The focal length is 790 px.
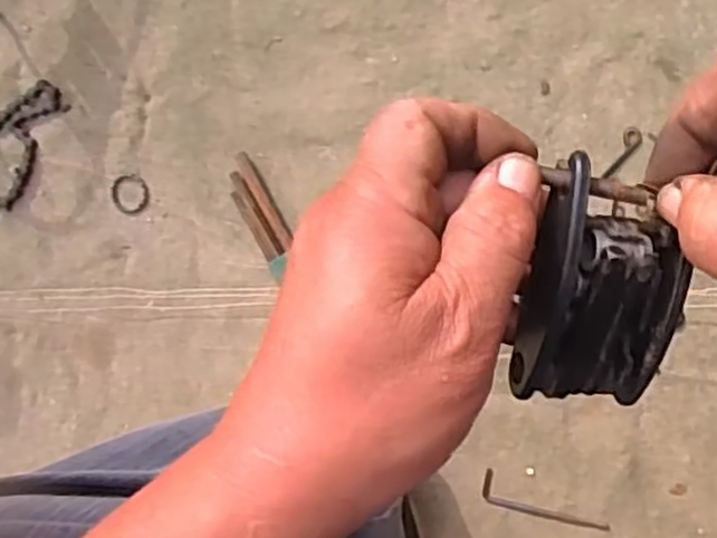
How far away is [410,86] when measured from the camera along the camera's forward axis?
672 mm

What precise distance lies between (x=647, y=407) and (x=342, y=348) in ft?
1.686

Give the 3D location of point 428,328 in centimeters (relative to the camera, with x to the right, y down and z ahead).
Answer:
(1.9, 1.6, 20.8)

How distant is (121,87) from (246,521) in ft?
1.936

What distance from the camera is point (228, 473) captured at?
217mm

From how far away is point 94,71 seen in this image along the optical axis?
2.382 ft

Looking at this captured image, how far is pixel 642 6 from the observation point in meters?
0.621

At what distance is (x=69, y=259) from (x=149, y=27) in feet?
0.750

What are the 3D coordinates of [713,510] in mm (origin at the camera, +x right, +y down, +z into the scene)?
(304, 205, 649)

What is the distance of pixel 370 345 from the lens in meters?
0.207

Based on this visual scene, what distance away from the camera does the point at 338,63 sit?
2.249 ft

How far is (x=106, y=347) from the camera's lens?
29.93 inches

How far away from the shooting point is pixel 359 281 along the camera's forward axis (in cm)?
20.9

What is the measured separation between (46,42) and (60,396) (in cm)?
32.9

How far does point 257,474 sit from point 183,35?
1.871 ft

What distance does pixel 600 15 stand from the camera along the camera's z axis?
632 millimetres

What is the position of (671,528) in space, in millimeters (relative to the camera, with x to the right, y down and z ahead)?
(271, 222, 658)

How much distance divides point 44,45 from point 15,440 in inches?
14.88
